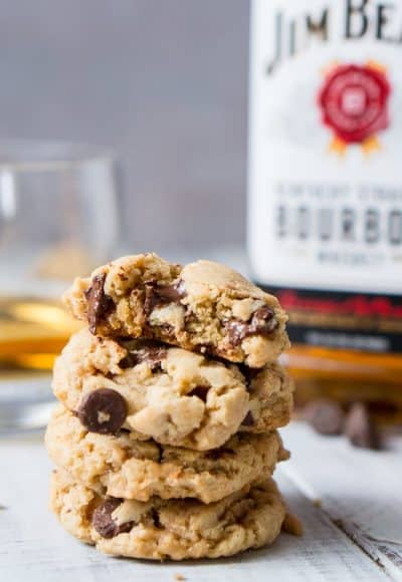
the stack of cookies @ x=170, y=410, width
A rough figure will do.
Answer: about 0.06 meters
At what distance from the camera does the stack of cookies @ x=170, y=410 appear? A rough figure will do.
Answer: about 0.46 meters
